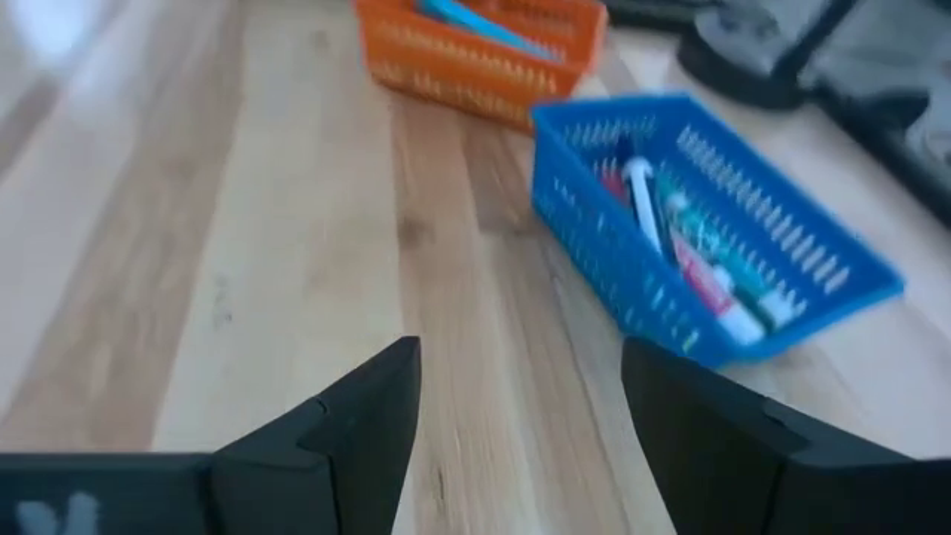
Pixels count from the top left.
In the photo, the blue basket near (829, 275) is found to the right of the gripper.
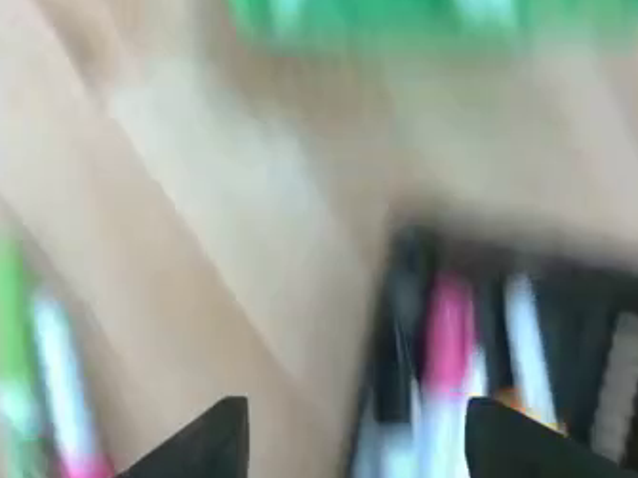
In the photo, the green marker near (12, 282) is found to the left of the gripper.
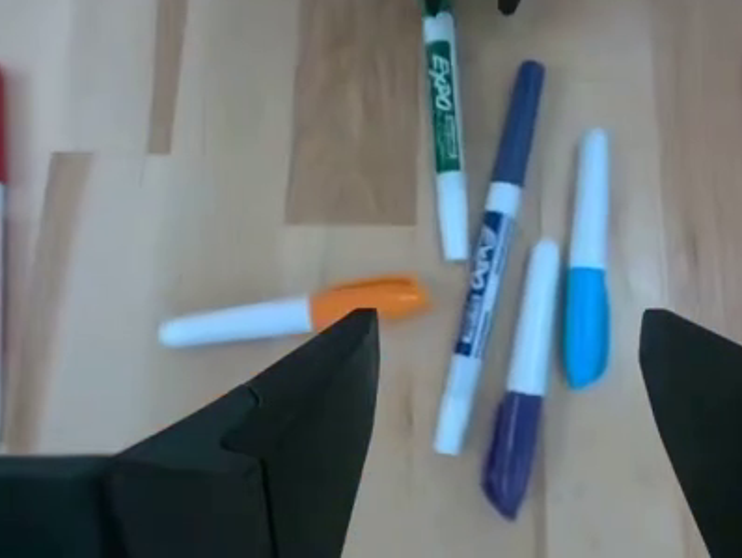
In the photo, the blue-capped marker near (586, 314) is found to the right of the gripper.
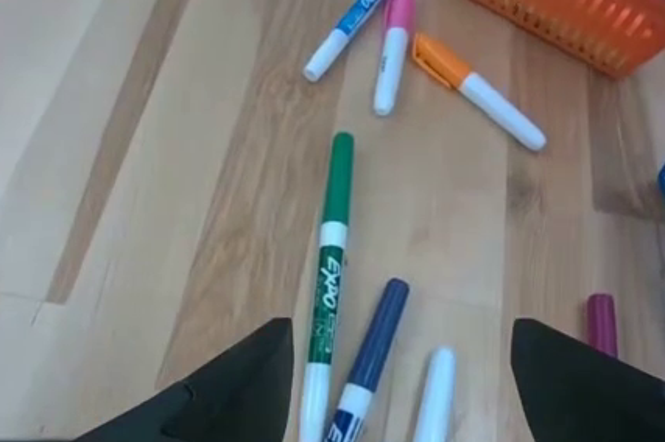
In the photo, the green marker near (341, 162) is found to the left of the gripper.
